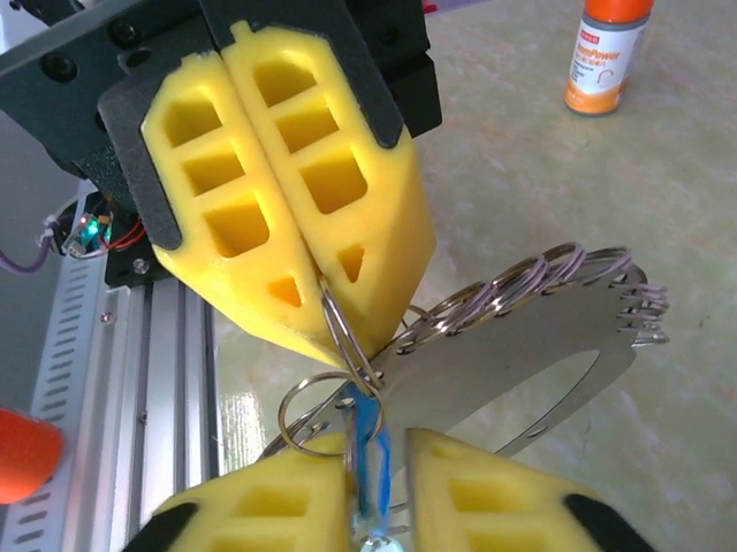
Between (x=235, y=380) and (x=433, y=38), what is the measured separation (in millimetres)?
475

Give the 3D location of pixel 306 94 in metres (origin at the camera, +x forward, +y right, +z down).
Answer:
(0.081, -0.012, -0.033)

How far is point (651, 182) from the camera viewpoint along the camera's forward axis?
0.376m

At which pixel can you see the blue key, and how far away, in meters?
(369, 453), 0.082 meters

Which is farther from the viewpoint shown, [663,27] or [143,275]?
[663,27]

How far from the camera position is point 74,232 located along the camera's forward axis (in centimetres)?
42.3

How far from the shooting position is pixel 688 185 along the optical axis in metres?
0.368

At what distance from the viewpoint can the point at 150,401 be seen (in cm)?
32.3

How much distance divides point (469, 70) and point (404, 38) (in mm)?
430

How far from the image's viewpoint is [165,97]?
8.5cm

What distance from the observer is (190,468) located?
292 mm

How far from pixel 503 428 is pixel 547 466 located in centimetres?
3.2

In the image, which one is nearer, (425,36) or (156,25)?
(156,25)

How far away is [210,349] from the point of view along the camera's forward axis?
0.346m

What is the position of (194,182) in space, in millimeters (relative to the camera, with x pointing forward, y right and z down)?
(83, -33, -18)

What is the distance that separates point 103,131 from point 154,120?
0.035 meters

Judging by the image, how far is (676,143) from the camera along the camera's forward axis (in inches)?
15.65

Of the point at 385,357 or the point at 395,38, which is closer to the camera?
the point at 385,357
